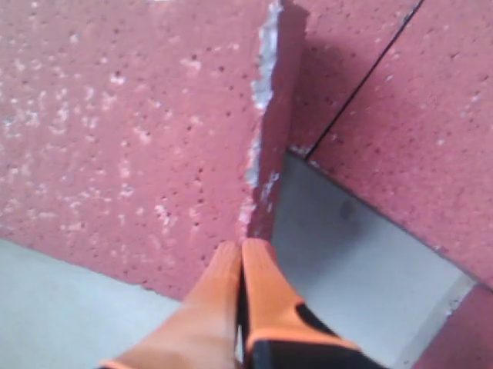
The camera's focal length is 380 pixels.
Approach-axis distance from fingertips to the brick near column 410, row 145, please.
5.2 centimeters forward.
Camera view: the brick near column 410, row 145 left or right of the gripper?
For the brick near column 410, row 145, it's right.
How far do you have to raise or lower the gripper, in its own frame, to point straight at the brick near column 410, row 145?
It's 2.4 centimeters up in the gripper's frame.
